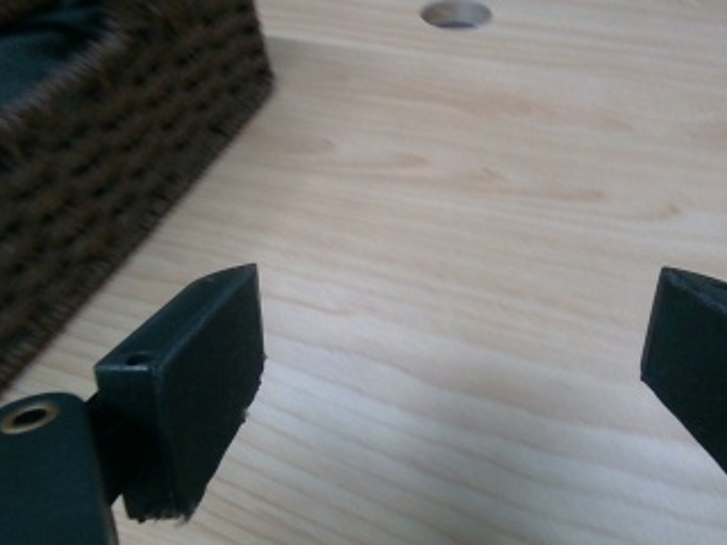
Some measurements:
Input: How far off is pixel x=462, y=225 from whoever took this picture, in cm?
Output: 21.1
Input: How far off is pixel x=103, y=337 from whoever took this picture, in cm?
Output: 19.2
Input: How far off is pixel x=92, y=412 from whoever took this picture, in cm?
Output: 6.7
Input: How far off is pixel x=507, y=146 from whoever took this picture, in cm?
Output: 24.4
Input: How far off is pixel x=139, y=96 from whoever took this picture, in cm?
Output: 20.1
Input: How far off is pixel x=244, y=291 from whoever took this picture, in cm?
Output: 9.0
